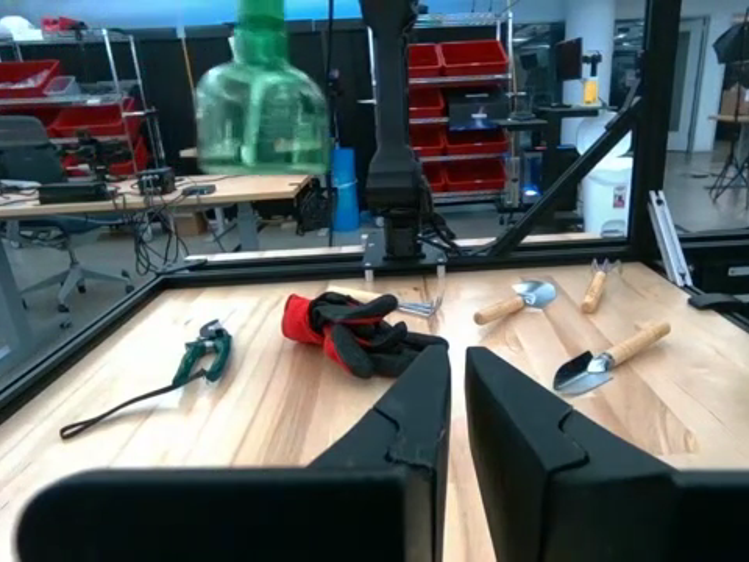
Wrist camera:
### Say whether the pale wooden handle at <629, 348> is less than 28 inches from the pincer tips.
yes

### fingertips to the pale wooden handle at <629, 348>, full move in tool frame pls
right by 196 millimeters, then down by 166 millimeters, then forward by 337 millimeters

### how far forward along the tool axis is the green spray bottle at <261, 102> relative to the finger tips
237 millimeters

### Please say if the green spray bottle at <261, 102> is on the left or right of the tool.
left

